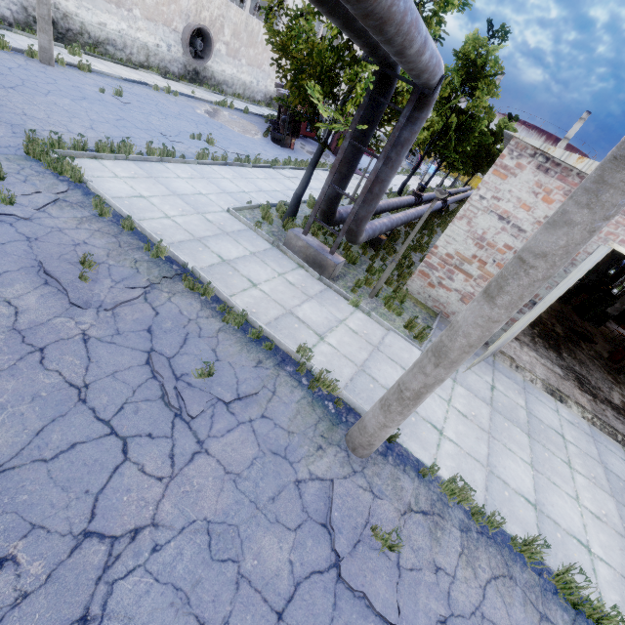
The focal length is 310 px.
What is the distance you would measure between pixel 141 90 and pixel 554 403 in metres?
21.9

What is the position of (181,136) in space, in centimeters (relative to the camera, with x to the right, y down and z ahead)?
(-547, -735, 1302)

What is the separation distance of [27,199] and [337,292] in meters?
6.96

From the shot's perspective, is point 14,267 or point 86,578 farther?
point 14,267

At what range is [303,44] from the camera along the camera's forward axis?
26.5 ft

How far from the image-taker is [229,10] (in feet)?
71.0

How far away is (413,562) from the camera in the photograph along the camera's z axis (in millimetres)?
4070

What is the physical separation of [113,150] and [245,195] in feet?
13.0

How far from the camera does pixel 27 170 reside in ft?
22.7

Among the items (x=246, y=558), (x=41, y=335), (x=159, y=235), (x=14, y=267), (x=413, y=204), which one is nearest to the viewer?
(x=246, y=558)

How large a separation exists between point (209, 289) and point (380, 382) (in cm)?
395

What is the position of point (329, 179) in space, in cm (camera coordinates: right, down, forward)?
(44, -346, 811)

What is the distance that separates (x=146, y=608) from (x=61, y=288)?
4.50m

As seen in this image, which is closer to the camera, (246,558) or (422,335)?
(246,558)

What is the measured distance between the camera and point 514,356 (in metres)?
10.1

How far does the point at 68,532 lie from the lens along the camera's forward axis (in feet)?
9.73

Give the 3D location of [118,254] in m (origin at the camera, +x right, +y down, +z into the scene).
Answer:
(-3.76, -1.13, 6.05)

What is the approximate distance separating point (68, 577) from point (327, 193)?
8607mm

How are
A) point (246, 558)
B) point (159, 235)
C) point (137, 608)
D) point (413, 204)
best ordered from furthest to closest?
point (413, 204) > point (159, 235) > point (246, 558) > point (137, 608)

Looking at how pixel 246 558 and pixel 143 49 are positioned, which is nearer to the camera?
pixel 246 558

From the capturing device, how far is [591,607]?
4.35 meters

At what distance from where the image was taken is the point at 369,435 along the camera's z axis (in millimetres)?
4617

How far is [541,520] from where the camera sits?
5508mm
